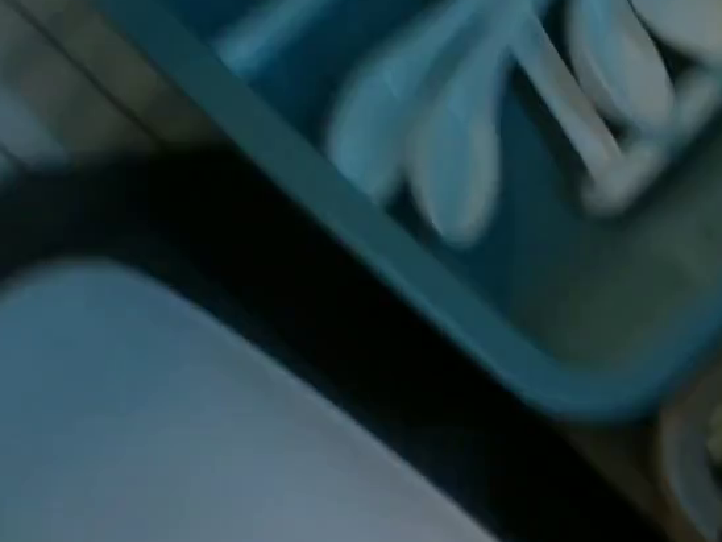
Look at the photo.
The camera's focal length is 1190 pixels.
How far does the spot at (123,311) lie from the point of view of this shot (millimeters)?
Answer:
Its depth is about 376 mm.
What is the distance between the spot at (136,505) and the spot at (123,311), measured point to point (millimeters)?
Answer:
About 60 mm apart.
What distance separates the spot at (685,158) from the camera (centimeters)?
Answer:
Around 43 cm.
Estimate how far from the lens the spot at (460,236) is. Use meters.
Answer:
About 0.40 m.
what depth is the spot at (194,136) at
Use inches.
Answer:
Depth: 16 in.
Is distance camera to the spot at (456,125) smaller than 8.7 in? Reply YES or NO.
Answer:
NO
